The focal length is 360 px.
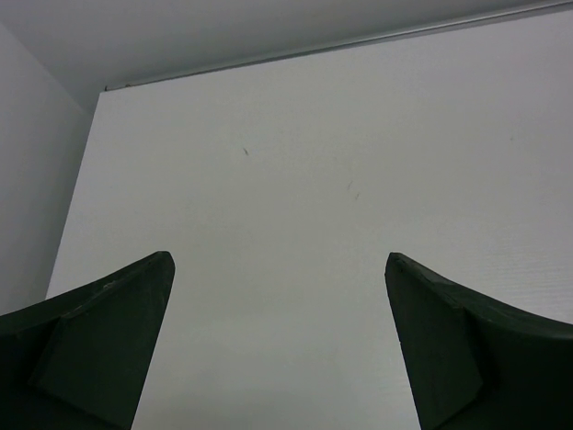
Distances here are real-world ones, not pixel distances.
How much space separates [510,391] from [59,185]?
0.651m

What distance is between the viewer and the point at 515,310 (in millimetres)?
85

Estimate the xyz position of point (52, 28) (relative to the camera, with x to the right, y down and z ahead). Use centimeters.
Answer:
(-34.3, -27.4, 52.7)

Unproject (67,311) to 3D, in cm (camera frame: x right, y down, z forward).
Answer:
(-5.1, 2.3, 8.4)

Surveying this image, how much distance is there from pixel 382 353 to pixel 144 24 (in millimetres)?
536

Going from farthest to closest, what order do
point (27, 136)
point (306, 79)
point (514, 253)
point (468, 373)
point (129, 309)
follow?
point (27, 136)
point (306, 79)
point (514, 253)
point (129, 309)
point (468, 373)

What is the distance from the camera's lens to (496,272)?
321 millimetres

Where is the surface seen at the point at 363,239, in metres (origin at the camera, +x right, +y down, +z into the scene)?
(0.078, 0.023, 0.364)

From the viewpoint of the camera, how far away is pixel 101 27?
525 mm

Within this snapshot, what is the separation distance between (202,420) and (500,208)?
34.1 cm

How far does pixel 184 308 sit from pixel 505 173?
1.171 ft

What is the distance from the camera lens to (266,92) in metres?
0.494

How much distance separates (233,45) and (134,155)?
0.229 meters

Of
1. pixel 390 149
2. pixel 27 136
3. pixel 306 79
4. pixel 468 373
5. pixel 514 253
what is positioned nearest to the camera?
pixel 468 373

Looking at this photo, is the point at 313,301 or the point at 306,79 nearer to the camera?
the point at 313,301

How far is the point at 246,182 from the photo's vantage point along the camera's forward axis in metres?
0.428

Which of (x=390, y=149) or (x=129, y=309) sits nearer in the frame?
(x=129, y=309)

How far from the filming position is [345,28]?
0.528 meters

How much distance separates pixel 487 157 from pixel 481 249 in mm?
109

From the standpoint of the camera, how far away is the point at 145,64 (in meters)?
0.578

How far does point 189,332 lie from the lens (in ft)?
1.152

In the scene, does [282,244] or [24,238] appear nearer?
[282,244]

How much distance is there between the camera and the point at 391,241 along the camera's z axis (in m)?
0.357
